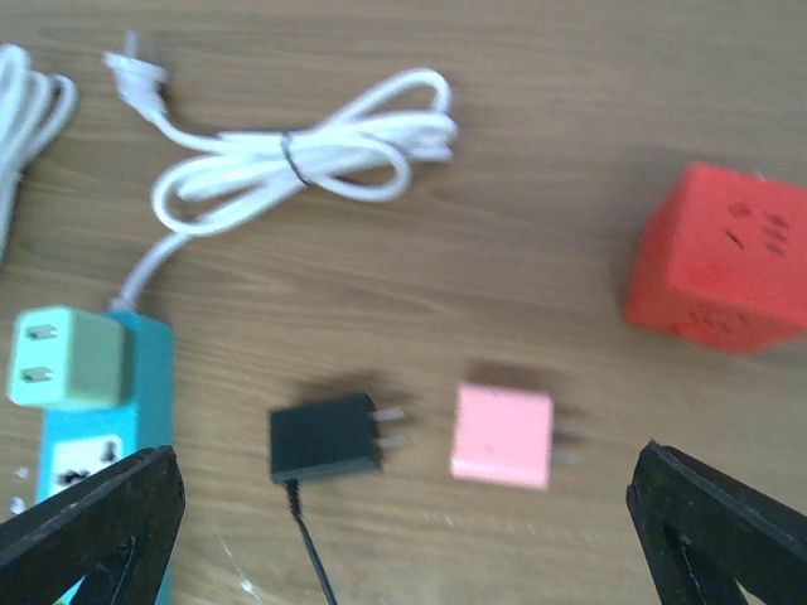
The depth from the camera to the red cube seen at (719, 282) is 194 mm.
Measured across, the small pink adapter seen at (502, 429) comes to 42 mm.
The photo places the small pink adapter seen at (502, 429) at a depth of 219 mm.
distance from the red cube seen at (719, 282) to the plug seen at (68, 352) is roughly 265 mm
